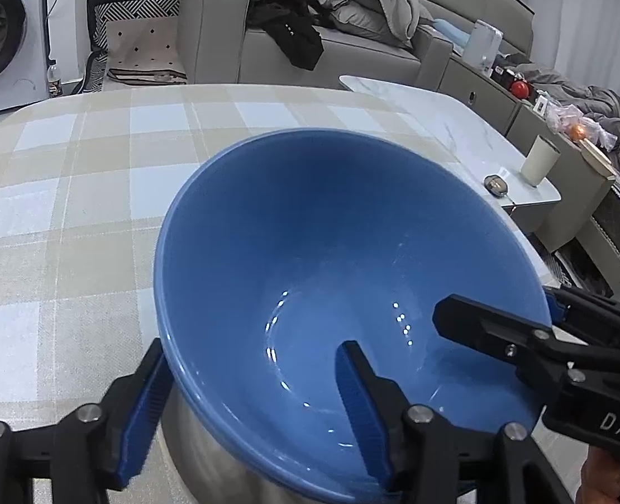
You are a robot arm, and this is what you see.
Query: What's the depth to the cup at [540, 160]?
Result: Depth: 102.9 centimeters.
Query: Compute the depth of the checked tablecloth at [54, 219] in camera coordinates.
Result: I'd say 29.8 centimeters.
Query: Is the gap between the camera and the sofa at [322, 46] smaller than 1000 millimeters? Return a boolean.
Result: false
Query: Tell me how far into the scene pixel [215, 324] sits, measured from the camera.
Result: The camera is 13.9 centimeters from pixel [215, 324].
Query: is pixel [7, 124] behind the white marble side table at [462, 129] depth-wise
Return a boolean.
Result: false
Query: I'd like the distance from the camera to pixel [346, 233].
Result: It's 21.3 centimeters away.
